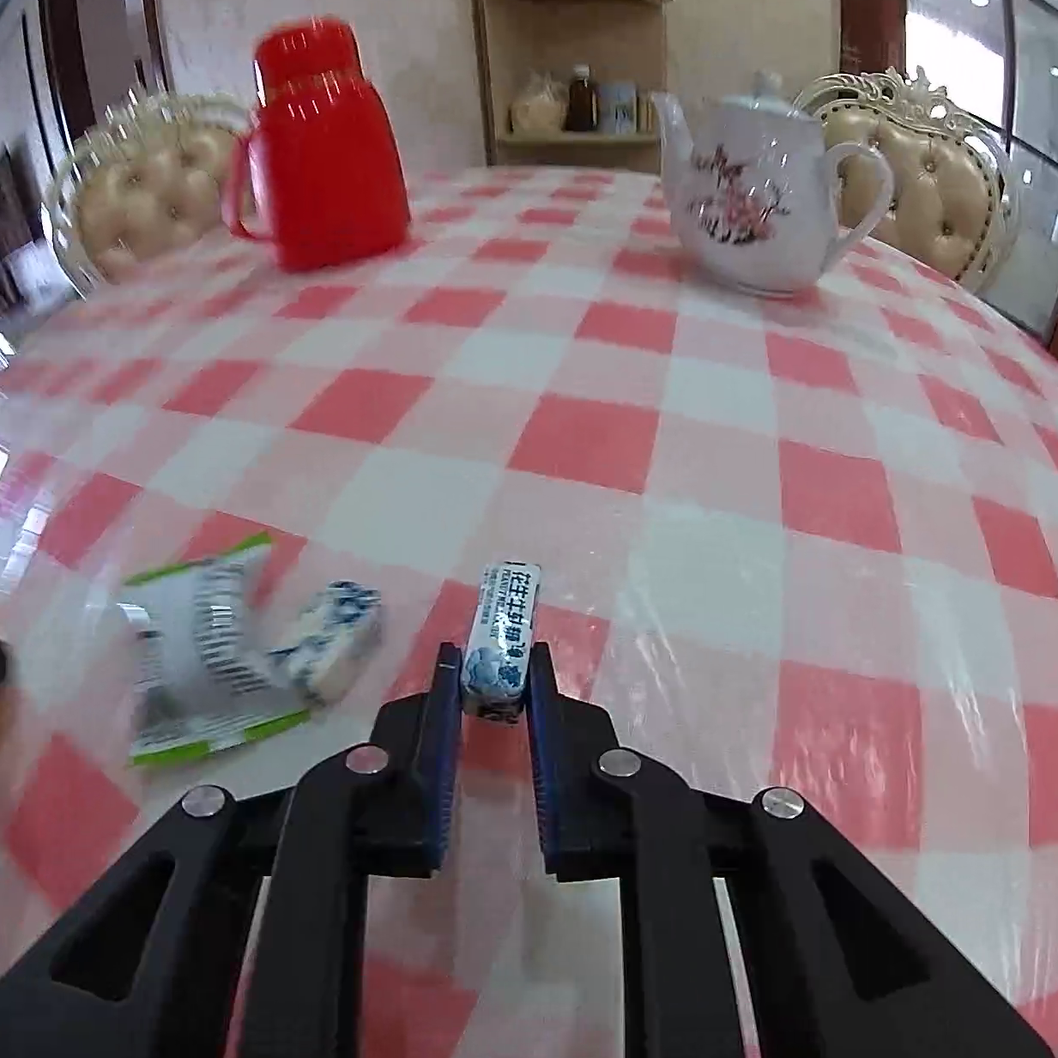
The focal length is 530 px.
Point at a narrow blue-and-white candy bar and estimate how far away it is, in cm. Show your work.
Pixel: (504, 638)
Opposite edges: (469, 635), (532, 644)
Apparent size = √((532 - 469)² + (644 - 635)²) = 64 px
True size ≈ 1.4 cm
Depth = focal length × true size / apparent size = 530 × 1.4 / 64 = 11.6 cm
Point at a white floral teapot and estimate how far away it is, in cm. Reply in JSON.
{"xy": [758, 201], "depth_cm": 25.6}
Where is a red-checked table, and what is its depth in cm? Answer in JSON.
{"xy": [749, 441], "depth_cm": 20.9}
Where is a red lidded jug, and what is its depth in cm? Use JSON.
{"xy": [316, 154], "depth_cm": 32.4}
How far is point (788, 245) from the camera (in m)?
0.27
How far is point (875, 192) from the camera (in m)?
0.67
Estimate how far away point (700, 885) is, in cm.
4.8
